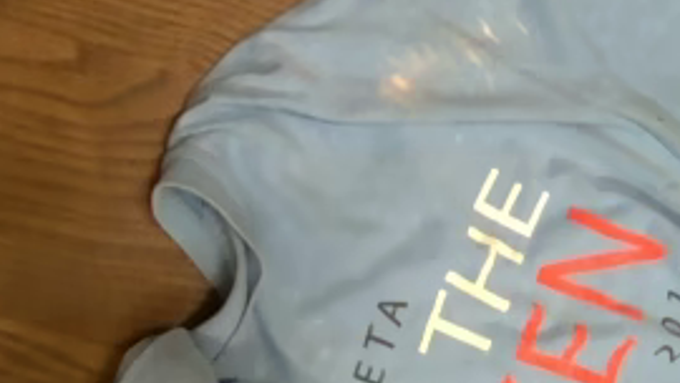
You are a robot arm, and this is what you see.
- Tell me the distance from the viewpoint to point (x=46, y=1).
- 35.4 cm
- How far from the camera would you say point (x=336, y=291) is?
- 37.1 cm
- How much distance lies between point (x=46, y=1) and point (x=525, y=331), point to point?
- 26.3 cm
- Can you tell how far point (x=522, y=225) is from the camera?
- 38.9 cm
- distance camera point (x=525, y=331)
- 38.8 cm
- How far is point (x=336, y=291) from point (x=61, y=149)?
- 13.5 cm
